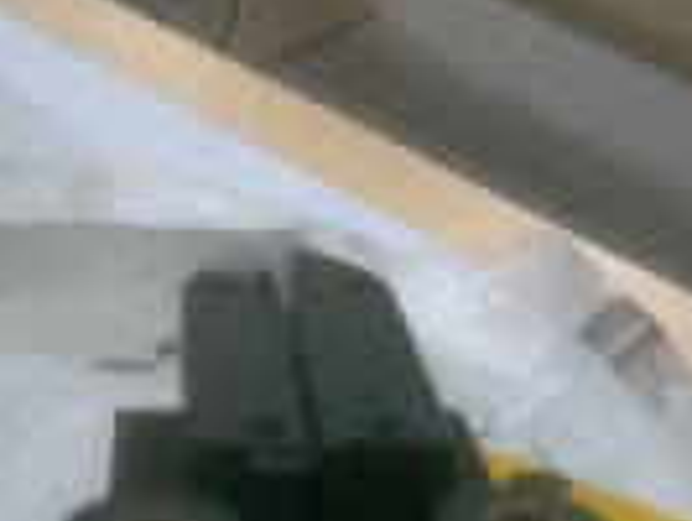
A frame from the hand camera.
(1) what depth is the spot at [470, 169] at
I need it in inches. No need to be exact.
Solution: 79
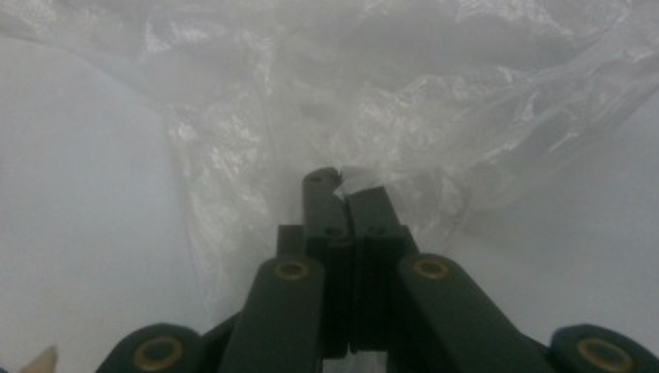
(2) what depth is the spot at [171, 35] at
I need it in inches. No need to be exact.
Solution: 5
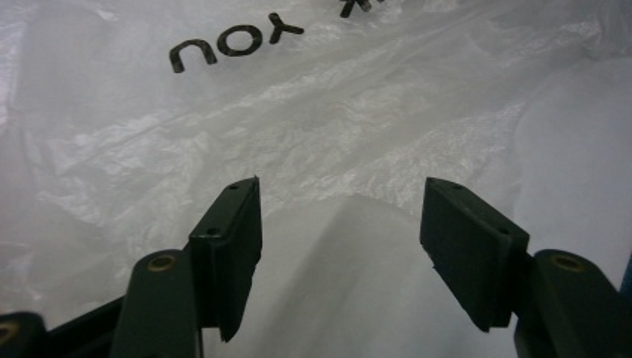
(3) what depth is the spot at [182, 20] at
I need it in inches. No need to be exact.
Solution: 9
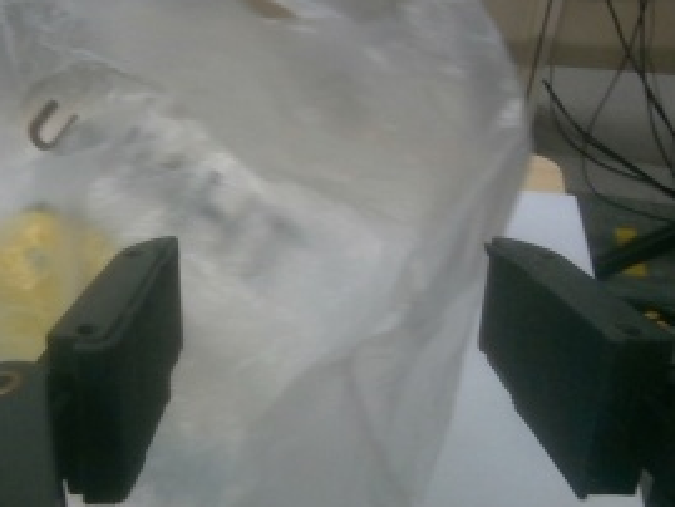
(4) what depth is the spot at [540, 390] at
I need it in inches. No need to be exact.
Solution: 3
